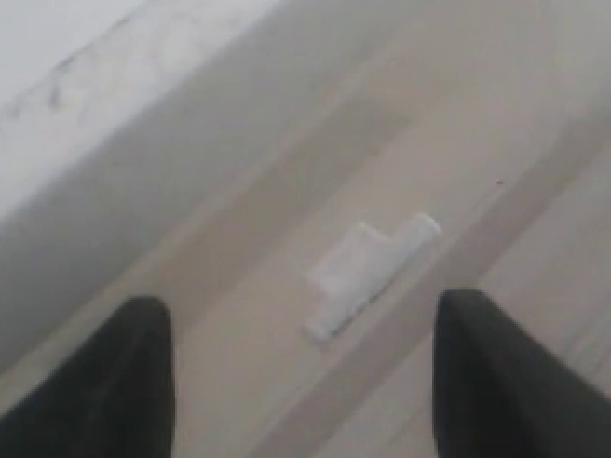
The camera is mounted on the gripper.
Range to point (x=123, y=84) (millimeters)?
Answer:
108 mm
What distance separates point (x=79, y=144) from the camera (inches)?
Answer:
4.1 in
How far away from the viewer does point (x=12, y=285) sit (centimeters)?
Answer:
10.2 cm
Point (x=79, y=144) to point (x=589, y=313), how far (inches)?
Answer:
6.7 in
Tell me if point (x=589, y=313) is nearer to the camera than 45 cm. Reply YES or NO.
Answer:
YES
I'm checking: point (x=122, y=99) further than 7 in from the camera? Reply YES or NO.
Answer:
NO
